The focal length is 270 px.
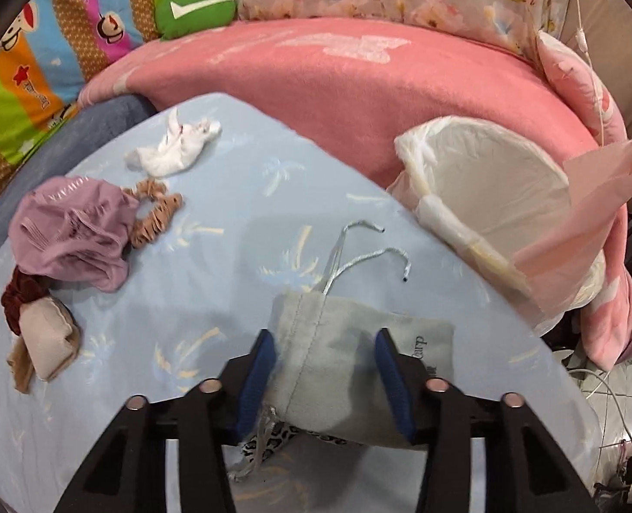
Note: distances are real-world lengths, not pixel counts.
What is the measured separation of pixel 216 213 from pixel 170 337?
3.91 inches

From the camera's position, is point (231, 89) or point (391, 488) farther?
point (231, 89)

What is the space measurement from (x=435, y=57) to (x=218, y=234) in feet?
1.652

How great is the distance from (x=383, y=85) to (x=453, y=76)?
13.5 centimetres

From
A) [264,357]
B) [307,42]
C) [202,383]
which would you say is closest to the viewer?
[202,383]

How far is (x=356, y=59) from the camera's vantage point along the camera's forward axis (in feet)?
1.009

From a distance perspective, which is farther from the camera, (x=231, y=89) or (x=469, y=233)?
(x=231, y=89)

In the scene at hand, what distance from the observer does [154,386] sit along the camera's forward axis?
12.3 centimetres

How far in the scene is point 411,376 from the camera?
82 mm

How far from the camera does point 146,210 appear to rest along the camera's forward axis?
0.202 m

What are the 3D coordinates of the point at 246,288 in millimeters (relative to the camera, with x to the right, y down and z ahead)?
(-43, 19, 159)

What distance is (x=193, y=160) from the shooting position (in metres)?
0.228

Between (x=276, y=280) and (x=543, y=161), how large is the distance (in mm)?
350

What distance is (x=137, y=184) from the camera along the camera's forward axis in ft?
0.664

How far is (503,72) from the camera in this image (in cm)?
37.1

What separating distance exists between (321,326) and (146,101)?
73.9cm

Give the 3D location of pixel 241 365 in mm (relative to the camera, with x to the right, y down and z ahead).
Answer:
(-27, 39, 88)

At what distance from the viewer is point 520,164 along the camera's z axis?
26.1cm

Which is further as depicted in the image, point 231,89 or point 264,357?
point 231,89

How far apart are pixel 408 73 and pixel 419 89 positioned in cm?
3.4

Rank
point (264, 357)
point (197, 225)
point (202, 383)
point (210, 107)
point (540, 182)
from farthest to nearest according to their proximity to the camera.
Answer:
point (210, 107) > point (540, 182) > point (197, 225) > point (264, 357) > point (202, 383)

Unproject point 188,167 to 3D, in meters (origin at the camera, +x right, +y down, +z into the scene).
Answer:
(-0.127, -0.089, 0.233)

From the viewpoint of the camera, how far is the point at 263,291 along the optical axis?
158mm
